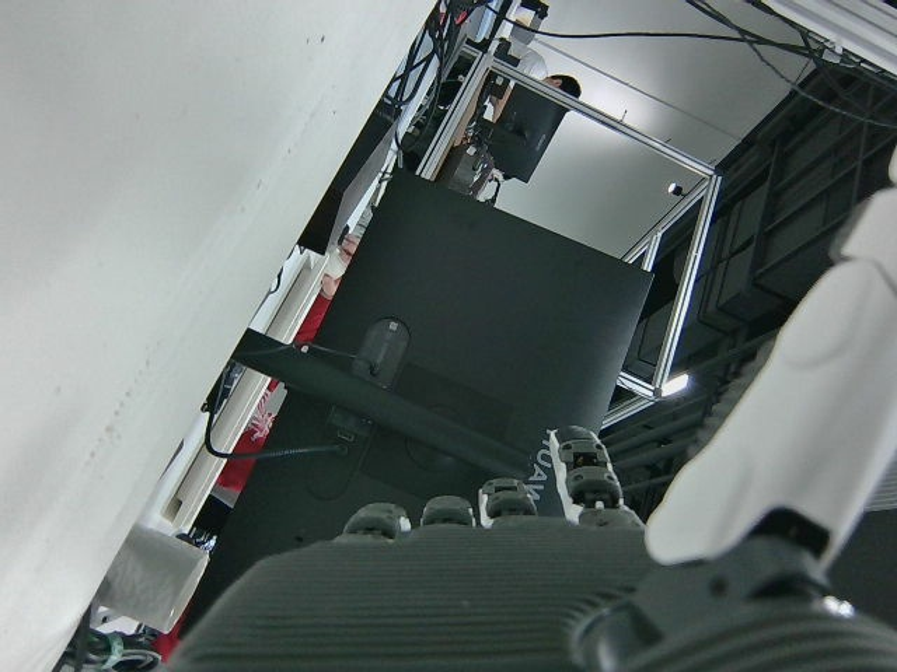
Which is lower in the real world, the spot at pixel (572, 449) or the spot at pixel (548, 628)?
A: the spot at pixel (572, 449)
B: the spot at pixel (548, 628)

B: the spot at pixel (548, 628)

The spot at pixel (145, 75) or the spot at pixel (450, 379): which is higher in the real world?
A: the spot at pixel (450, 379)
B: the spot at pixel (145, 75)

A: the spot at pixel (450, 379)

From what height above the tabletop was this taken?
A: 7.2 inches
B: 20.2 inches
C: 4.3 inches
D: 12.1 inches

C: 4.3 inches

